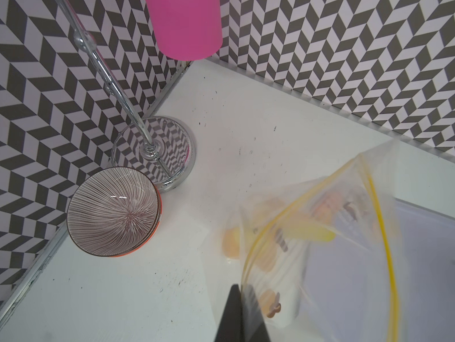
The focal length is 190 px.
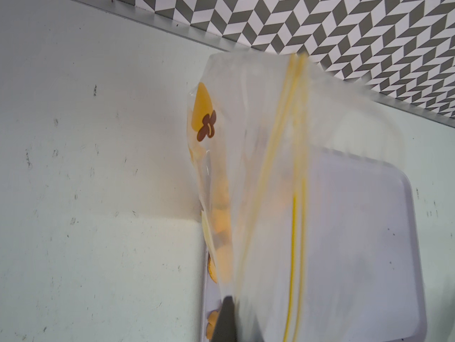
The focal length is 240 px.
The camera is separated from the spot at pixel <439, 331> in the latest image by 0.42 metres.
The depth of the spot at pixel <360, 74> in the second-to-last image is 0.40 metres.
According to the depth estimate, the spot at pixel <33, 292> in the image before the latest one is 0.29 metres from the camera.
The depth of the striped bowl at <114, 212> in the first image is 0.30 metres.
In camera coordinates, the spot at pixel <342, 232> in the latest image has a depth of 0.38 metres.
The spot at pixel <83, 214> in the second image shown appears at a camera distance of 0.25 metres.
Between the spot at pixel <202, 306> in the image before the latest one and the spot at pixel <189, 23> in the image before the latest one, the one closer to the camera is the spot at pixel <189, 23> in the image before the latest one.
